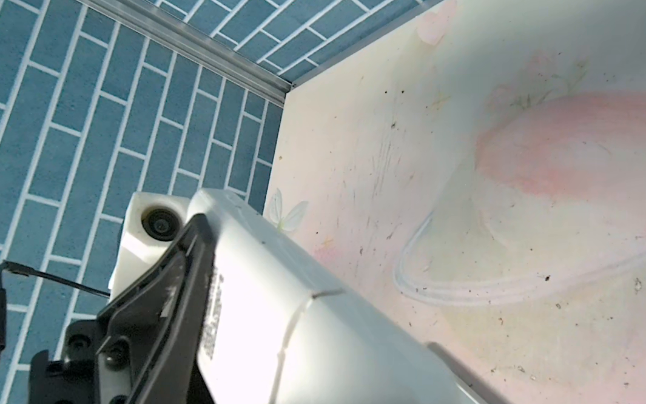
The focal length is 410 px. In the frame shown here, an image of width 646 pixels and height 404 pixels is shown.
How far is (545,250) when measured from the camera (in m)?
0.284

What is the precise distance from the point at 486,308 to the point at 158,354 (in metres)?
0.254

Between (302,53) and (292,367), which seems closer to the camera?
(292,367)

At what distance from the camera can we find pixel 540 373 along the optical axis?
0.864 feet

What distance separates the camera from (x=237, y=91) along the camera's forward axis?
72.0cm

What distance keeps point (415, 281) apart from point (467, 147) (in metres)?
0.124

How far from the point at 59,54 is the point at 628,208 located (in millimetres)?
651

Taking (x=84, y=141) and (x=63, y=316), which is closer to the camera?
(x=63, y=316)

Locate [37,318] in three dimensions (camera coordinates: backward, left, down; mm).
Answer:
(-521, 351, 137)

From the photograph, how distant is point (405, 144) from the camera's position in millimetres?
434

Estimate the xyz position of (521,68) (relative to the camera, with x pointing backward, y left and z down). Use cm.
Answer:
(-34.4, -17.0, -10.5)

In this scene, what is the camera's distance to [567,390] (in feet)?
0.814

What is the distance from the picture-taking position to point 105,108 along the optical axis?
594 millimetres

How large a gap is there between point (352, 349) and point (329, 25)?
0.572 metres

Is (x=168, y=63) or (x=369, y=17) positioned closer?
(x=369, y=17)

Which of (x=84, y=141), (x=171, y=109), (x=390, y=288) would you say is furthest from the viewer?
(x=171, y=109)

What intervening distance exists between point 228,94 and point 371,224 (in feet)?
1.278

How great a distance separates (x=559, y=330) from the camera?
262 millimetres

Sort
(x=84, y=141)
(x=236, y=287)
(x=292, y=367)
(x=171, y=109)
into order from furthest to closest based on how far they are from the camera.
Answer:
(x=171, y=109) > (x=84, y=141) > (x=236, y=287) > (x=292, y=367)

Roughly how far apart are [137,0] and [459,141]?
50.1cm

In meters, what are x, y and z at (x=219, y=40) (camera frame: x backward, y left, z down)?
(-0.674, 0.162, -0.238)

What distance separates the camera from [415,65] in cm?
45.5

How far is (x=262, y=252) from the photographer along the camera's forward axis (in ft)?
0.356
